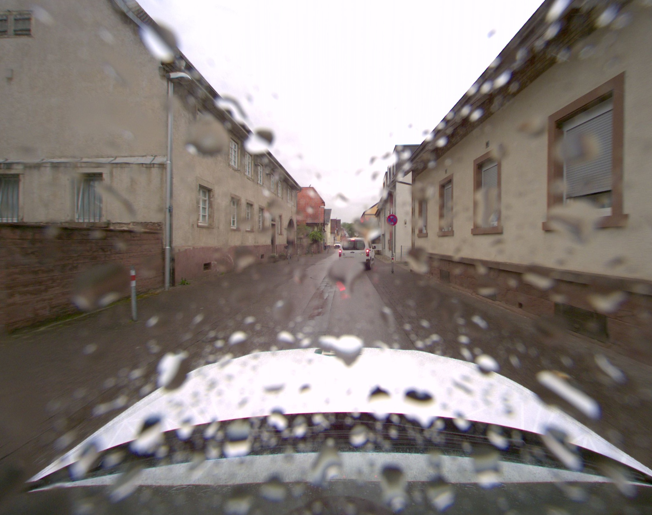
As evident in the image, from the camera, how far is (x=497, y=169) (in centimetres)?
655

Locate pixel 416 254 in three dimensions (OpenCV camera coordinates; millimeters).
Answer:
(4432, -141, 13745)

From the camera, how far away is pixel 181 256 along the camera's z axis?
30.9 ft

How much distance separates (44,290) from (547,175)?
907 centimetres

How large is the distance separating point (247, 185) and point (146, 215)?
7.40 meters

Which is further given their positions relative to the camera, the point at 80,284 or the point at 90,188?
the point at 90,188

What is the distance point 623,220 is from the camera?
11.9 feet

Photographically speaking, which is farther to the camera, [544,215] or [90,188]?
[90,188]

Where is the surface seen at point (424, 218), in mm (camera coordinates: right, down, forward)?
(4602, -1828, 13027)

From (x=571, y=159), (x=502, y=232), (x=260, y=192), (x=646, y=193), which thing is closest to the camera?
(x=646, y=193)

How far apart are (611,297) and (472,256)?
13.6ft

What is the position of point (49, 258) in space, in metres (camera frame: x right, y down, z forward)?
(-4.82, 0.00, 5.06)

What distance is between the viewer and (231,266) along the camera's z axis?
13.4 m

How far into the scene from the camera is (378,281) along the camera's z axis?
36.9ft

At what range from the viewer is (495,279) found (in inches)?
267

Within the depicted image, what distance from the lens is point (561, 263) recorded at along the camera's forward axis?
15.5 ft

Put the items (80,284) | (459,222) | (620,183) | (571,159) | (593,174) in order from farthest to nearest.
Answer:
(459,222), (80,284), (571,159), (593,174), (620,183)

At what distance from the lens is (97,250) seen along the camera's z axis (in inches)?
242

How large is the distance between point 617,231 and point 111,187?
1177 centimetres

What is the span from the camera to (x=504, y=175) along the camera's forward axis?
6275mm

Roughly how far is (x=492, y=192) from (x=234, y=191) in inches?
433

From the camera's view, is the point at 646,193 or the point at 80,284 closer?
the point at 646,193

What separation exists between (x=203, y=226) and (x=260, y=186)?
7748mm
